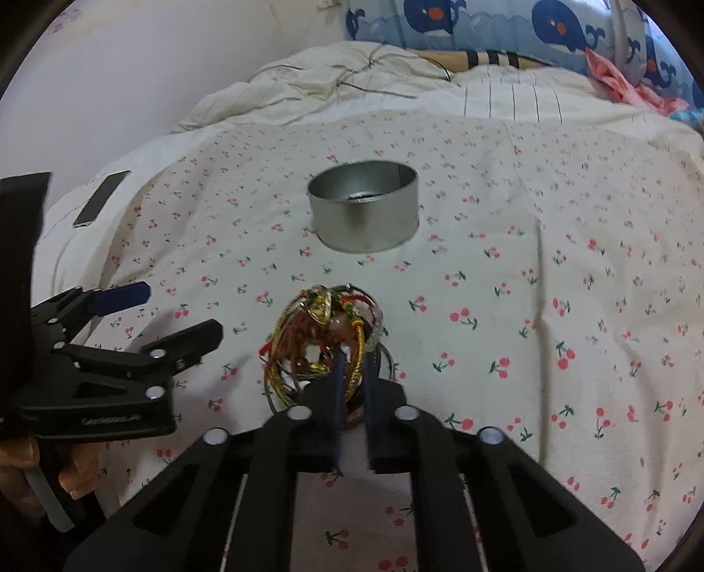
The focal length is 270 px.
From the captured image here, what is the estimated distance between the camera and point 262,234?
0.281m

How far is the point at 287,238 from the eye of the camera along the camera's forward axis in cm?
26.4

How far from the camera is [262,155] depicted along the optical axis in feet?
1.625

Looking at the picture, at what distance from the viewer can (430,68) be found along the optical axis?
633 millimetres

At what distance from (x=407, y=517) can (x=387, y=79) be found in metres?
0.905

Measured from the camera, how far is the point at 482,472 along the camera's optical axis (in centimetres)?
5.6

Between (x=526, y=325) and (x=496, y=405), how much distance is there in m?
0.058

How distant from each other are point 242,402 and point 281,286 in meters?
0.104

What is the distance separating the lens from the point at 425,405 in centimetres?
13.9

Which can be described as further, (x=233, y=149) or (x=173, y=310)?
(x=233, y=149)

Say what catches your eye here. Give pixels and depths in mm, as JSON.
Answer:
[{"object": "cherry-print sheet", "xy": [528, 308], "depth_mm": 154}, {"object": "round metal tin", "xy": [362, 216], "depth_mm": 202}]

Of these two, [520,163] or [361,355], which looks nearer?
[361,355]

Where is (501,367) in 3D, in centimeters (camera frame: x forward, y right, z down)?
(13.8, 8.7, 4.2)

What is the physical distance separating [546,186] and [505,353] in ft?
0.717

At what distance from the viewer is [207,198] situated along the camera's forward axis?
402 millimetres

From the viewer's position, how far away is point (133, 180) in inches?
13.04

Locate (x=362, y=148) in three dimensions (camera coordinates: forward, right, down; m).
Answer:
(0.365, 0.013, -0.220)

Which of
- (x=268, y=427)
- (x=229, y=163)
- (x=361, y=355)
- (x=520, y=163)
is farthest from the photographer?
(x=229, y=163)
